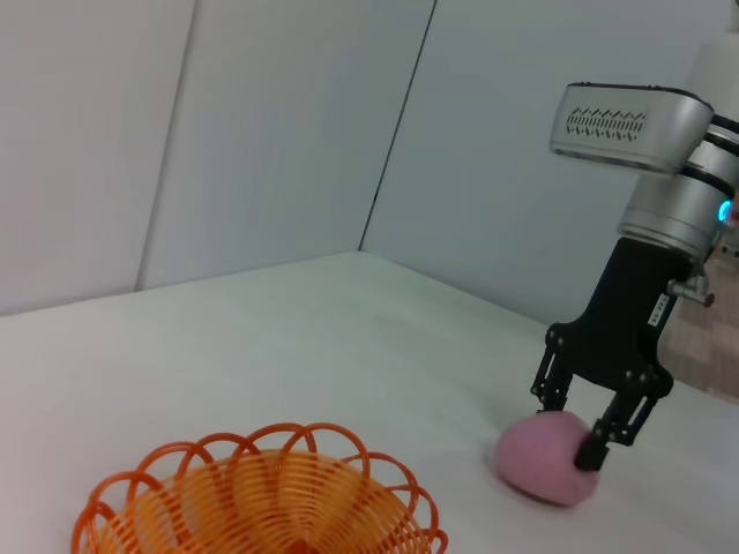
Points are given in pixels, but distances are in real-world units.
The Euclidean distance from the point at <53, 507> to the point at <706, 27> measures 0.740 meters.
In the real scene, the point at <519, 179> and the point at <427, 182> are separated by 0.113 meters, point to point.
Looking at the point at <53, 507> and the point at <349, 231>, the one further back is the point at <349, 231>.
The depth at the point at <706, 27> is 0.734 meters.
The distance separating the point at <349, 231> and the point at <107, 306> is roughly 0.391 meters.
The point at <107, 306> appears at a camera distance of 0.537 meters.
